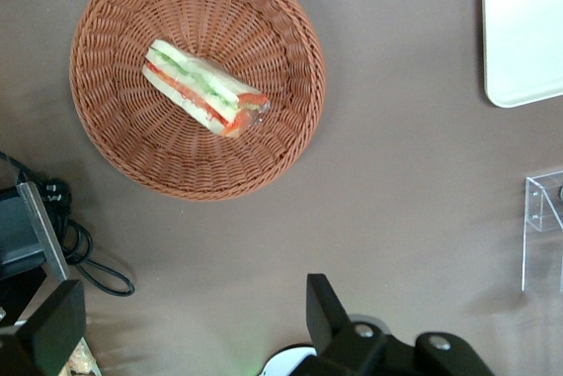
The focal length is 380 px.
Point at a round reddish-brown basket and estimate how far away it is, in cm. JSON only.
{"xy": [128, 131], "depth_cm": 50.1}
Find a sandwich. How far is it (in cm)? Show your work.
Pixel: (205, 89)
Edges: (189, 113), (216, 66)
Size in the image = √((216 - 189)² + (113 - 66)²) = 54 px
Physical size ≈ 6.2 cm
Distance = focal length × physical size / size in the image = 380 × 6.2 / 54 = 43.6 cm
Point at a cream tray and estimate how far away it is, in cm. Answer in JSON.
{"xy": [523, 3], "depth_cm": 45.6}
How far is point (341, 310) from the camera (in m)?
0.126
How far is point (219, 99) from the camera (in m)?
0.390
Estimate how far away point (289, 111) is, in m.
0.486
